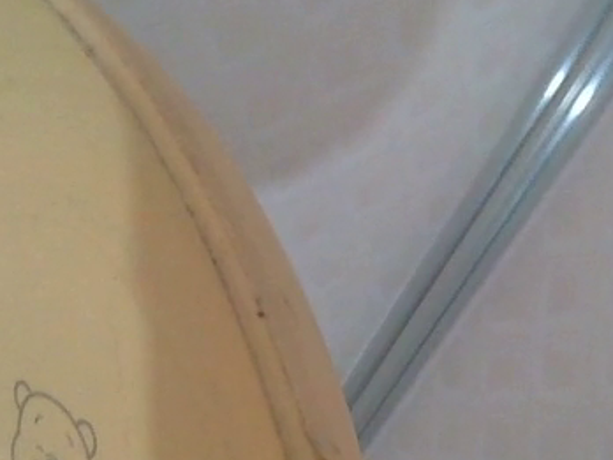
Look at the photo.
### Quick check: how far is point (x=391, y=452) from the yellow-orange plate at (x=7, y=314)?
roughly 0.474 metres

### Quick one: point (x=430, y=111) nearer the lens than the yellow-orange plate at (x=7, y=314)? Reply YES or NO.
NO

### Depth reading at point (x=598, y=180)?
roughly 0.440 metres

### Tell me how far it is between point (x=416, y=9) and point (x=430, y=111).
roughly 0.070 metres

### Point (x=238, y=214) is how far from the camera?
roughly 0.068 metres

### Are the camera and point (x=280, y=201) separated by more than 0.72 metres? Reply YES or NO.
NO

### What's the as-the-crow-flies distance from point (x=598, y=180) to point (x=397, y=138)?
roughly 0.133 metres

### distance from camera to point (x=391, y=452)?
roughly 0.569 metres

